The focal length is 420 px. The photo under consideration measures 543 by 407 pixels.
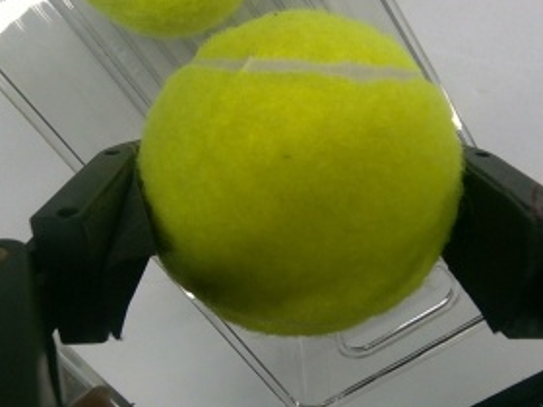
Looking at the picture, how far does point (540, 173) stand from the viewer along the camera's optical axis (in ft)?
0.657

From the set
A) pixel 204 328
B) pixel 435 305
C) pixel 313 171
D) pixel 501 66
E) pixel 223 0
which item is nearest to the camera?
pixel 313 171

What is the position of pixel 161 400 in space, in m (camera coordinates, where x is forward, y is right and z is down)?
(0.245, -0.063, 0.114)

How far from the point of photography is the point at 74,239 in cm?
7.1

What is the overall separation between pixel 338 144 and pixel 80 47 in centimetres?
15.2

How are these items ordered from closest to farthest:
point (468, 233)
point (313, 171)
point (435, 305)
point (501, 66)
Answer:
point (313, 171) < point (468, 233) < point (435, 305) < point (501, 66)

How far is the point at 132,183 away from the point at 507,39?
171 millimetres

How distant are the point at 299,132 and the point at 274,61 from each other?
15 mm

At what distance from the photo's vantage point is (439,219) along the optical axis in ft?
0.273

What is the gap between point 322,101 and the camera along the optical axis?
0.070 meters

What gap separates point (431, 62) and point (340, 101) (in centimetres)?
13.3

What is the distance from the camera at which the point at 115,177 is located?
0.281ft

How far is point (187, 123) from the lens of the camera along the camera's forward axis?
77mm

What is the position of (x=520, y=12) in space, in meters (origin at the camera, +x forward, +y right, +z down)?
(0.175, 0.105, -0.081)

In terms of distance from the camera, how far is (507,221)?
0.081 m

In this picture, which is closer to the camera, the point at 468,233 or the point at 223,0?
the point at 468,233

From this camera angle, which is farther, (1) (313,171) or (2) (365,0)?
(2) (365,0)

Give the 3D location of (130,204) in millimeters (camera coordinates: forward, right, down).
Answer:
(89, -30, 0)

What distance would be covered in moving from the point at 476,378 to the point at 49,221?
25.5 cm

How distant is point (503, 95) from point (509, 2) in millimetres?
39

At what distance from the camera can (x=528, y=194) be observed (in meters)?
0.082

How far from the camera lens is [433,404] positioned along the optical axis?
252 mm

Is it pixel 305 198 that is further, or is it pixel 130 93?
pixel 130 93
